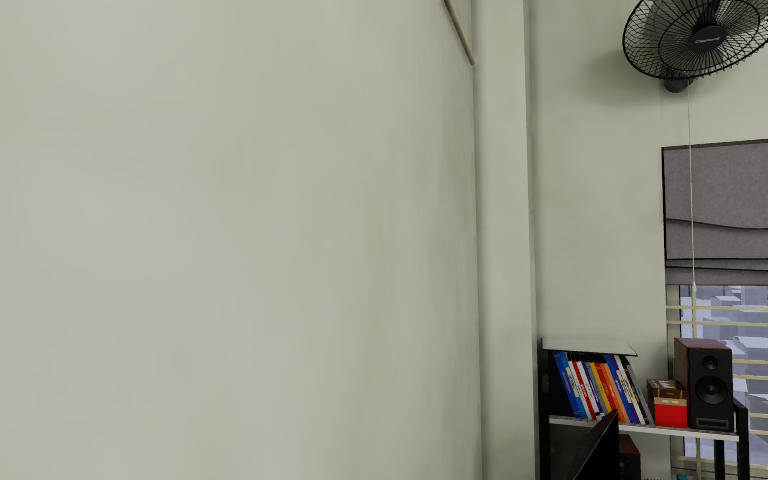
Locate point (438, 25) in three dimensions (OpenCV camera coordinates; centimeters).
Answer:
(11.9, -47.0, 103.0)

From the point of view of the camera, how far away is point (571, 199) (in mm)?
1922

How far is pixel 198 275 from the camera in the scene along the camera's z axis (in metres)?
0.306

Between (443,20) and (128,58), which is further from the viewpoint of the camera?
(443,20)

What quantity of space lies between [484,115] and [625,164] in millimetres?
739

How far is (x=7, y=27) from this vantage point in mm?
201

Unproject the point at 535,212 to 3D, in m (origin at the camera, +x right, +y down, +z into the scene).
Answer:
(0.634, -0.115, 1.968)

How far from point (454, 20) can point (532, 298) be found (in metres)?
0.922

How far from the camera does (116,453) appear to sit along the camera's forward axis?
24.6 cm

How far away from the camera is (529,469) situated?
4.729 ft

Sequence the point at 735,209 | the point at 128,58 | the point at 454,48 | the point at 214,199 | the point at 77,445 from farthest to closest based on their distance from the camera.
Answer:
the point at 735,209 → the point at 454,48 → the point at 214,199 → the point at 128,58 → the point at 77,445

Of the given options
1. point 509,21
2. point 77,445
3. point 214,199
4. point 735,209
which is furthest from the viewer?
point 735,209

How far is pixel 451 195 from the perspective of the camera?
1123 mm

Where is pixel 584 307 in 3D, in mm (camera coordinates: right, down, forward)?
(812, 273, 1904)

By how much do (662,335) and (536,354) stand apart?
1.565 ft

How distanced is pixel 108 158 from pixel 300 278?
213 millimetres

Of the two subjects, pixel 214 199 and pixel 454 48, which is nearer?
pixel 214 199

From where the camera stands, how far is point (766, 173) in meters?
1.696

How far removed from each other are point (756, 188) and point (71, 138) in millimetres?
2113

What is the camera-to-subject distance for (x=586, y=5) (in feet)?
6.255

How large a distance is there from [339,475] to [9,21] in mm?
469

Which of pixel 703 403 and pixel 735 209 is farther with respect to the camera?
pixel 735 209

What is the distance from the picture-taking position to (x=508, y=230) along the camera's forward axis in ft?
4.808
